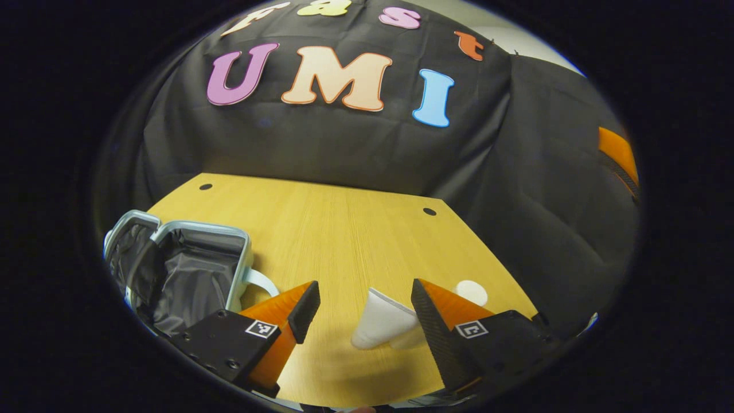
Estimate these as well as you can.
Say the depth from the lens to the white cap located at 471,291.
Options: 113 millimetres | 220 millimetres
113 millimetres
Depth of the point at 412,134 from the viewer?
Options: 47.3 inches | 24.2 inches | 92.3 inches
24.2 inches
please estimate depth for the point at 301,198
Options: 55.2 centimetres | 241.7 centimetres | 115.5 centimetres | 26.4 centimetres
55.2 centimetres
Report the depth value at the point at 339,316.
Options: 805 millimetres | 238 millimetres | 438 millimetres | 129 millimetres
238 millimetres
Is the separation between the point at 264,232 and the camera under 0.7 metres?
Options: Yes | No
Yes
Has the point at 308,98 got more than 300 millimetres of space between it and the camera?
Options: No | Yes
Yes
